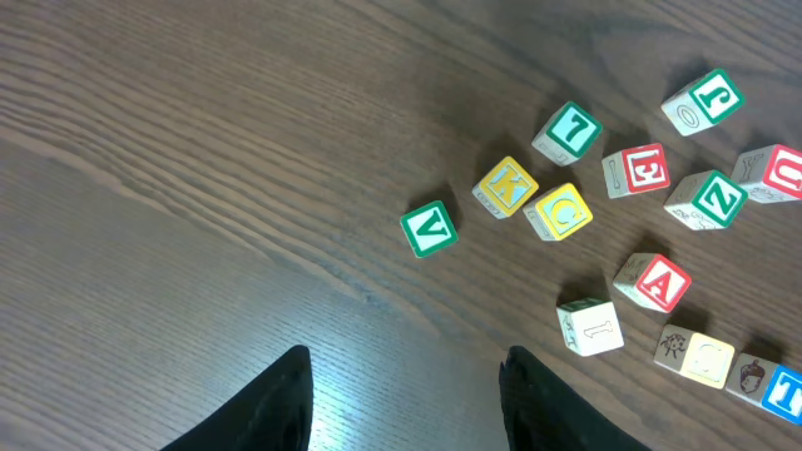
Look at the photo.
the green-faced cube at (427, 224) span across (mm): 31
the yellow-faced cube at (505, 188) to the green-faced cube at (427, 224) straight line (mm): 57
